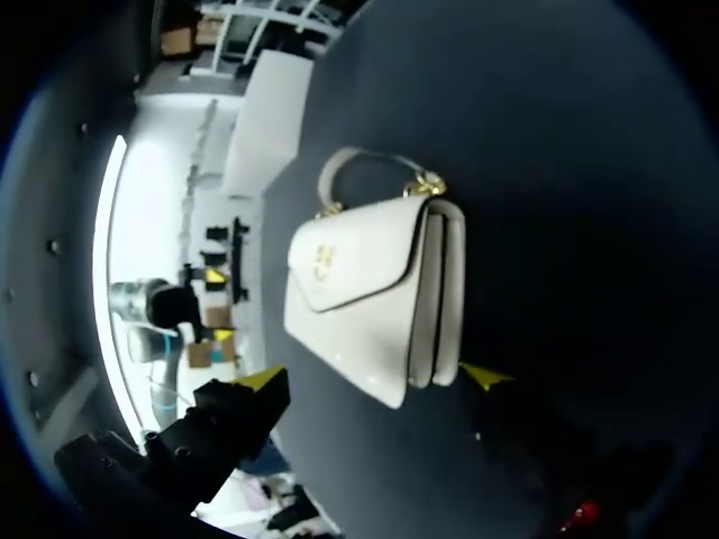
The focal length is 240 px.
Operator: Looking at this photo, what's the depth of the spot at pixel <473, 147>?
Robot: About 14.2 cm
Operator: Work out how far the spot at pixel <275, 168> is from the camera's viewpoint.
Robot: About 49.7 cm
Operator: Tell me how far into the scene the spot at pixel <184, 390> sits, measured from the camera.
Robot: About 194.5 cm
Operator: How far is the spot at pixel <308, 162> from me, looking through this camera?
Robot: About 37.7 cm
Operator: Length of the straight line joining the spot at pixel <184, 390> and the spot at pixel <339, 393>?
Robot: About 295.0 cm
Operator: is the spot at pixel <339, 393> nearer to camera compared to the spot at pixel <429, 175>
(Y/N)
Robot: N
